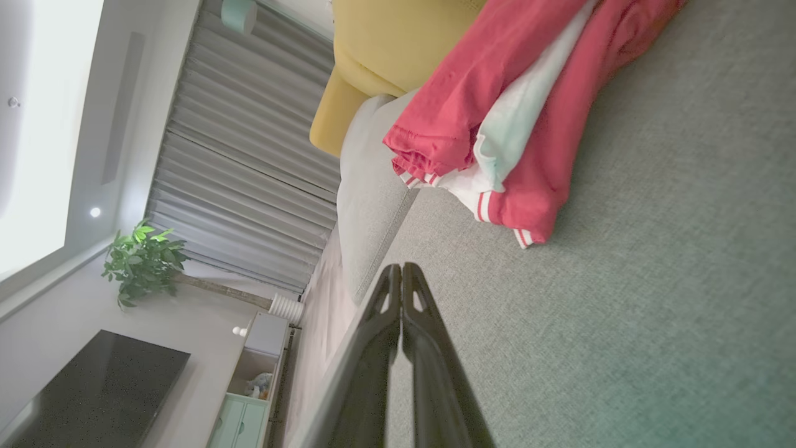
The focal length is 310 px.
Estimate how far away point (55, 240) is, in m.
2.56
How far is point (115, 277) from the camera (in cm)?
291.5
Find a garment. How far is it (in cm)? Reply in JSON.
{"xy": [510, 124], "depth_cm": 16.4}
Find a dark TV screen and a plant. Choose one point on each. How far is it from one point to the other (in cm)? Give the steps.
Dark TV screen: at (94, 386), depth ≈ 202.2 cm
Plant: at (143, 262), depth ≈ 279.6 cm
Difference in the image plane ≈ 87.3 cm
Depth difference = 279.6 - 202.2 = 77.4 cm
Total distance = √(difference in the image plane² + depth difference²) = √(87.3² + 77.4²) = 116.7 cm
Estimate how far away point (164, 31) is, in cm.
281.1
